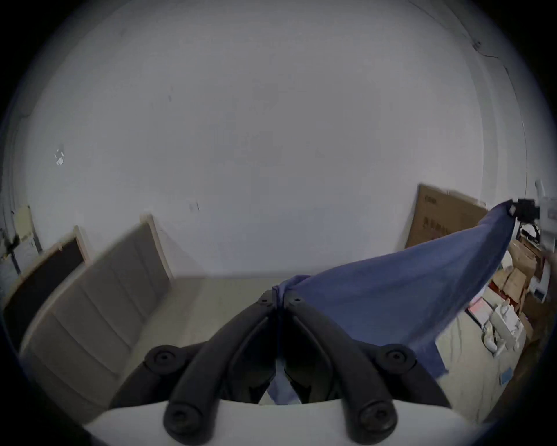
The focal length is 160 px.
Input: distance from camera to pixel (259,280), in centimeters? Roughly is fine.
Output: 79 cm.
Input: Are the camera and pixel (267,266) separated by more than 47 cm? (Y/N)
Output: Y.
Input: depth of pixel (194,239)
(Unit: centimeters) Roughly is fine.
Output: 76 cm.
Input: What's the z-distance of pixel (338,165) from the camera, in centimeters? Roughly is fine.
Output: 69 cm.
